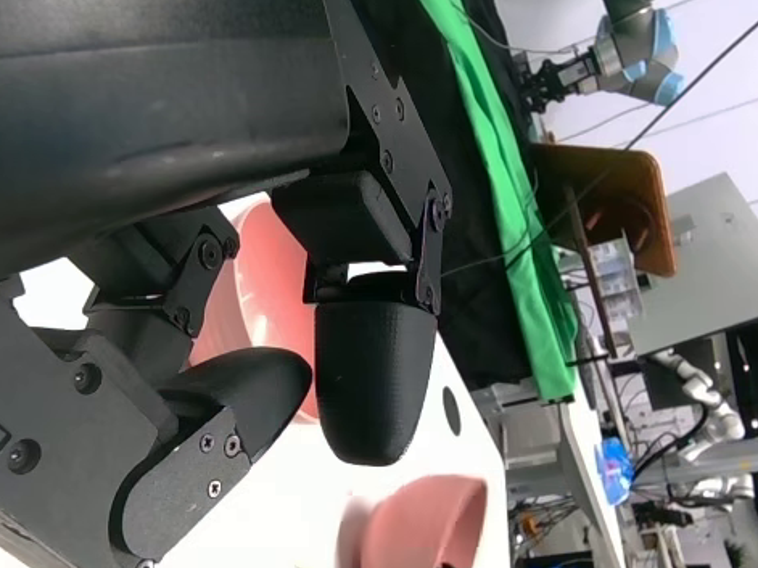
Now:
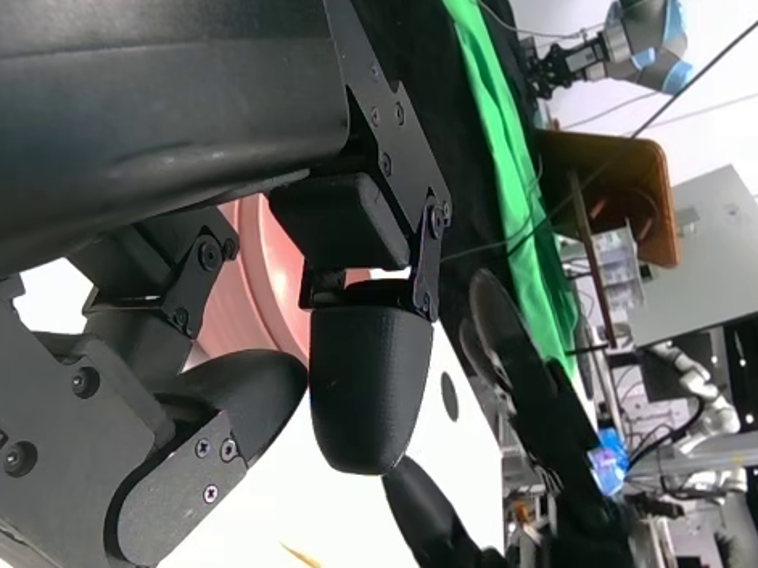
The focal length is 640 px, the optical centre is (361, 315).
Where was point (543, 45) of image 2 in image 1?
[535, 61]
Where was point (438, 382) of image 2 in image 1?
[440, 394]
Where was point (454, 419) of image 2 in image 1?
[457, 432]
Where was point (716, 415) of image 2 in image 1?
[721, 422]
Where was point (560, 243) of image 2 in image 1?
[558, 255]
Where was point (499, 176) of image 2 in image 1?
[495, 191]
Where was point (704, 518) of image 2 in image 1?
[713, 526]
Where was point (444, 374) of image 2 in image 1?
[446, 388]
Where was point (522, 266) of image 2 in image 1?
[520, 279]
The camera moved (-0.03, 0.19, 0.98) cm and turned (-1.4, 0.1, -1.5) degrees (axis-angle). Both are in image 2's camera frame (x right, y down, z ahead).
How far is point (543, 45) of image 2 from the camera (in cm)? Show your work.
Same point in image 1: (535, 61)
Lens distortion: small
Without the rotation = (535, 61) rotated by (1.4, -0.1, 1.5) degrees = (542, 48)
Parallax in y = 48 − 45 = 3 px, too small to triangulate
Estimated depth ≈ 141.2 cm
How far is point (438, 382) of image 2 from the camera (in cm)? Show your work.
Same point in image 1: (440, 394)
Lens distortion: small
Without the rotation = (440, 394) rotated by (1.4, -0.1, 1.5) degrees = (437, 380)
Parallax in y = 380 − 382 = -2 px, too small to triangulate
Estimated depth ≈ 71.0 cm
